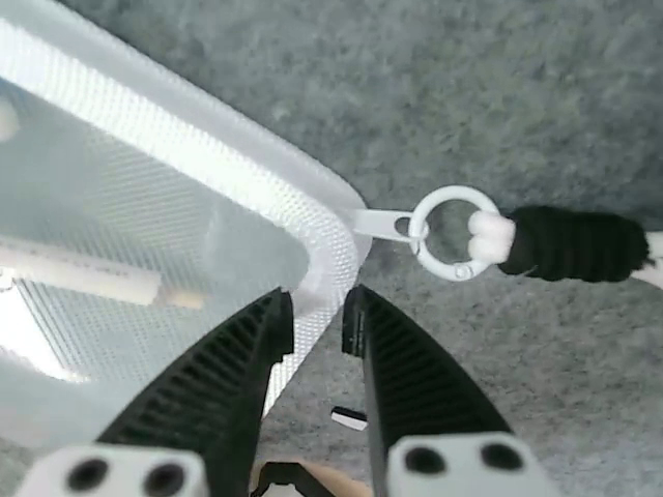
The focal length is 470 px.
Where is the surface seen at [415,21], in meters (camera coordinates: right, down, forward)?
(0.019, -0.045, 0.097)

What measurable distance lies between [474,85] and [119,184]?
87 mm

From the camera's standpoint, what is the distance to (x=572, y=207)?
115 mm

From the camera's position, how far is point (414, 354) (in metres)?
0.102

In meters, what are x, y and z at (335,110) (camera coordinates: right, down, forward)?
(0.002, -0.030, 0.108)

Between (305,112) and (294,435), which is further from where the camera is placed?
(294,435)

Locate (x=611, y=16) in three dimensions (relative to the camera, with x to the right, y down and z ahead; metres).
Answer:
(0.057, -0.045, 0.093)

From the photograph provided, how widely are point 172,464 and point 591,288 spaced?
0.367 feet

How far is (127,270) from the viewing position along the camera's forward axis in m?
0.134

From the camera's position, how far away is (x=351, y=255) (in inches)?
4.74

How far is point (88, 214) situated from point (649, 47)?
13.5 cm

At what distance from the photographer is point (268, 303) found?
0.396 feet

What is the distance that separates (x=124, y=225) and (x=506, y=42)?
0.333 feet

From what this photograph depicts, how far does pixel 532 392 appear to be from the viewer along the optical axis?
15.2cm

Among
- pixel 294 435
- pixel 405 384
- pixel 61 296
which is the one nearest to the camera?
pixel 405 384

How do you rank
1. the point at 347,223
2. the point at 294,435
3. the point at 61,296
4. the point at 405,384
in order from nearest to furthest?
the point at 405,384 < the point at 347,223 < the point at 61,296 < the point at 294,435

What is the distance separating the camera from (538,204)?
116mm

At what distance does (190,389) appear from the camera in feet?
0.299

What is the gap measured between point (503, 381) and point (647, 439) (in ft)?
0.196

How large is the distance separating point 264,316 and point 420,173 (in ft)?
0.168

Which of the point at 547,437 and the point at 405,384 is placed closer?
the point at 405,384

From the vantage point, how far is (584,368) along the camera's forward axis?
0.144 m

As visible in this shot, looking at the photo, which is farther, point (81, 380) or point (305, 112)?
point (81, 380)
